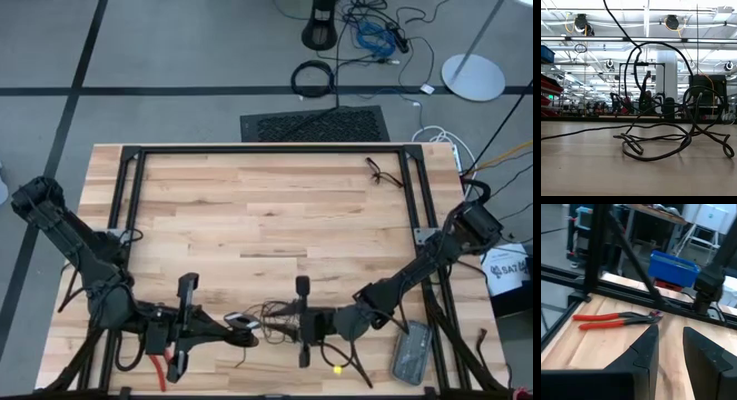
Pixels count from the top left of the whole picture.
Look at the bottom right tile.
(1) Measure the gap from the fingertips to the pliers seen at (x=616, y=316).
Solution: 0.367 m
